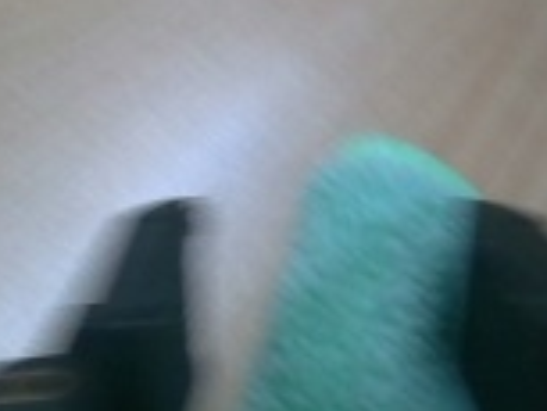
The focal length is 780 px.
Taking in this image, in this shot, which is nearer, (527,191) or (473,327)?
(473,327)

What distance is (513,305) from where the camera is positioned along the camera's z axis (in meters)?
0.084

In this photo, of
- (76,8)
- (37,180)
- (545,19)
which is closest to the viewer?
(37,180)

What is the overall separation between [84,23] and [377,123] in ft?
0.230

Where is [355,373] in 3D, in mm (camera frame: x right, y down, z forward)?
(16, 32, 147)

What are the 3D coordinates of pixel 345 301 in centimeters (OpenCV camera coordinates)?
(1.5, 2.0, 15.7)

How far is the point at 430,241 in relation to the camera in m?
0.166

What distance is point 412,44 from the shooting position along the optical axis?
0.195 metres

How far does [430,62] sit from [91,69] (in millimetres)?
82

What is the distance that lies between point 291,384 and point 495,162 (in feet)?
0.253

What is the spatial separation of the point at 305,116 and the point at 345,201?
0.023 m

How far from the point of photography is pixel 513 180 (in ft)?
0.601

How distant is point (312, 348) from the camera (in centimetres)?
15.0

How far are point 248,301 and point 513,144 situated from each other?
0.257 feet

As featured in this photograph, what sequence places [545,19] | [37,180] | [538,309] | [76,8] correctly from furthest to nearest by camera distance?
[545,19]
[76,8]
[37,180]
[538,309]

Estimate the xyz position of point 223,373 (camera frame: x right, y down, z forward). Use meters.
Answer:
(-0.009, 0.032, 0.144)

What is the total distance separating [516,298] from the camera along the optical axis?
8.4cm

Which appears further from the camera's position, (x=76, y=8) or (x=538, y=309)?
(x=76, y=8)

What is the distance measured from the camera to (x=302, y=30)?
189mm

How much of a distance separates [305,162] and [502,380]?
0.094 m

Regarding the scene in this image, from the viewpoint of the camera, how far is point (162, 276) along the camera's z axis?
8.7cm

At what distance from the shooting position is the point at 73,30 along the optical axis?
0.176 metres
